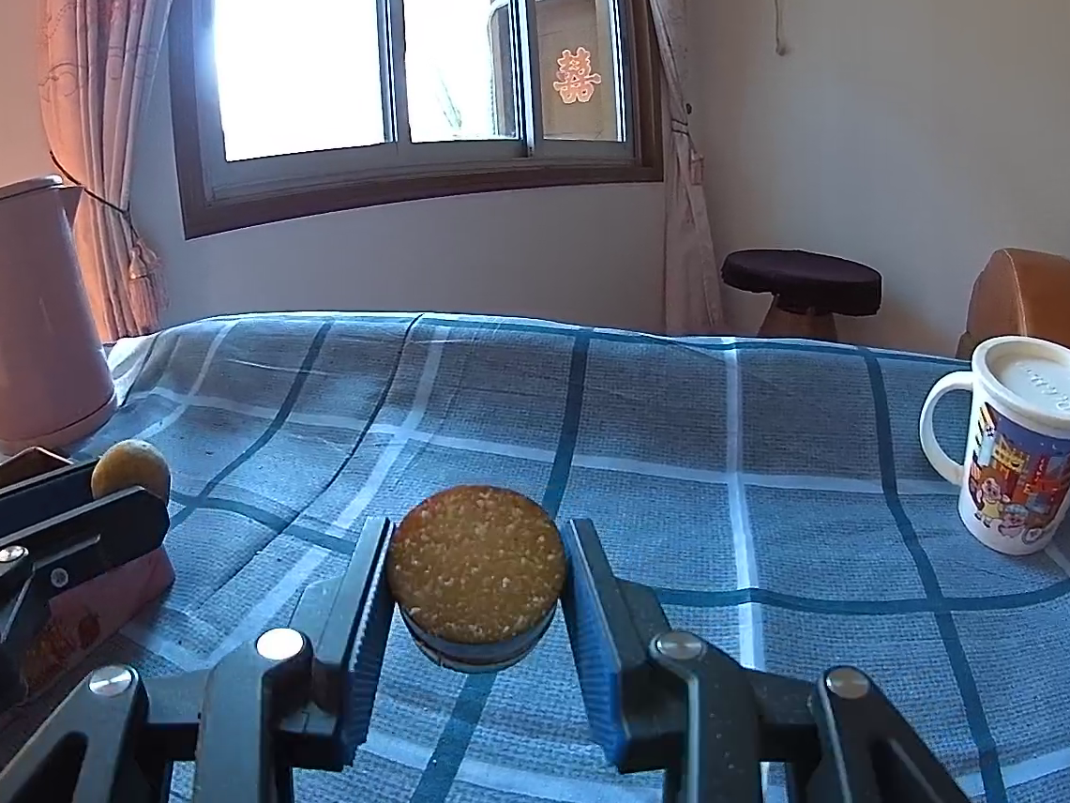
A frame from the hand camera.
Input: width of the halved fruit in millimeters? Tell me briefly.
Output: 33 mm wide.
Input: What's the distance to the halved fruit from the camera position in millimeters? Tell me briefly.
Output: 103 mm from the camera.
